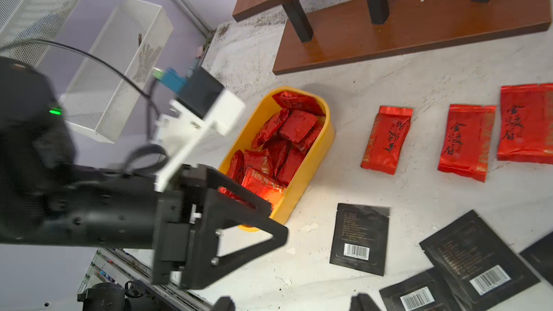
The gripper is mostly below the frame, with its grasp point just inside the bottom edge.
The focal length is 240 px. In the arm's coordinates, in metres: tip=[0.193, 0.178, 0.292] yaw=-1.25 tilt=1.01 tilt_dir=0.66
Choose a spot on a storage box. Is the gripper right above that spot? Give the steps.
Storage box: pixel (310, 169)
Where the gripper would land: (391, 303)
Offset right in the image ≈ -0.091 m
Offset up in the image ≈ 0.184 m
Image right, in the arm's axes = (cos(yaw), sin(yaw)) = (cos(-1.25), sin(-1.25)) = (0.315, -0.949)
Image up, in the arm's axes = (-sin(yaw), cos(yaw)) = (0.949, 0.315)
Move = offset right · image right + offset up · image up = -0.091 · (0.315, -0.949) + 0.184 · (0.949, 0.315) = (0.146, 0.144) m
New position = tip + move = (0.193, 0.178) + (0.146, 0.144) = (0.339, 0.322) m
Length of the move = √(0.146² + 0.144²) = 0.205 m
Lined up (within 0.02 m)? 0.205 ≥ 0.02, so no
